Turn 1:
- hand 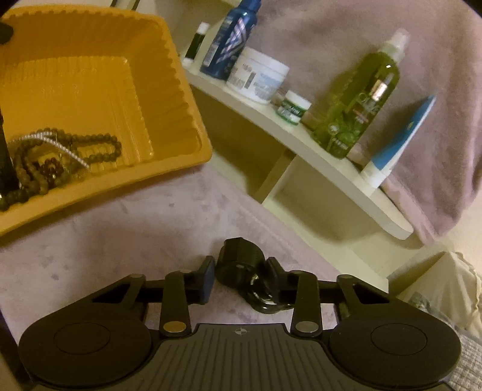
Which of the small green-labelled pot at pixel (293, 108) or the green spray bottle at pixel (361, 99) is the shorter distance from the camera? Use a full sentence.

Between the green spray bottle at pixel (361, 99) and the small green-labelled pot at pixel (293, 108), the nearer to the camera turns out to be the green spray bottle.

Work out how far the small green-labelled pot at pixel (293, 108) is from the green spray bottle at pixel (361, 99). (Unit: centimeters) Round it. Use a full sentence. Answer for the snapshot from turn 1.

The segment joining the small green-labelled pot at pixel (293, 108) and the green spray bottle at pixel (361, 99) has a length of 8 centimetres.

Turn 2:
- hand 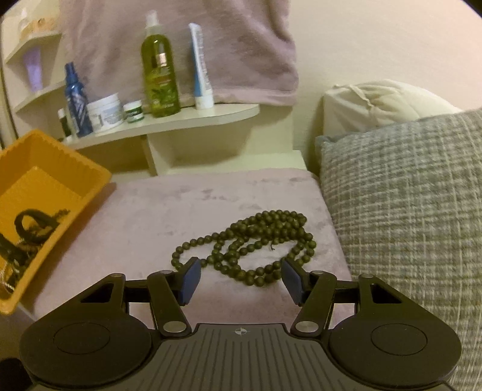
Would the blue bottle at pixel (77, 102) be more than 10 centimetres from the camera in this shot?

yes

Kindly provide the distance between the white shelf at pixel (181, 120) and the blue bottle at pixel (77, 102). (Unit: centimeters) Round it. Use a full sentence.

The straight-line distance between the white shelf at pixel (181, 120) and the blue bottle at pixel (77, 102) is 23 centimetres.

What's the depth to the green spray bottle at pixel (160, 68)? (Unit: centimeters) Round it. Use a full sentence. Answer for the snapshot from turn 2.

The depth of the green spray bottle at pixel (160, 68) is 27 centimetres.

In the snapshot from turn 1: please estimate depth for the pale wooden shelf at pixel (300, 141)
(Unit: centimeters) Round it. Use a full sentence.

The pale wooden shelf at pixel (300, 141) sits 21 centimetres from the camera.

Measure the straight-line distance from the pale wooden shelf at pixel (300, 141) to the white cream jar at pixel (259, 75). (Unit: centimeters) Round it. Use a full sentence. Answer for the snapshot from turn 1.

In the real scene, the pale wooden shelf at pixel (300, 141) and the white cream jar at pixel (259, 75) are separated by 9 centimetres, point to point.

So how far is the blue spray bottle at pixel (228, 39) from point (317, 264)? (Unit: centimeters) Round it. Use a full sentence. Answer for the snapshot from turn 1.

Measured in 3D, the distance from the blue spray bottle at pixel (228, 39) to point (317, 264) is 30 centimetres.

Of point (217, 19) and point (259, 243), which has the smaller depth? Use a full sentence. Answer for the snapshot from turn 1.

In the comparison between point (217, 19) and point (259, 243), the closer to the camera is point (259, 243).

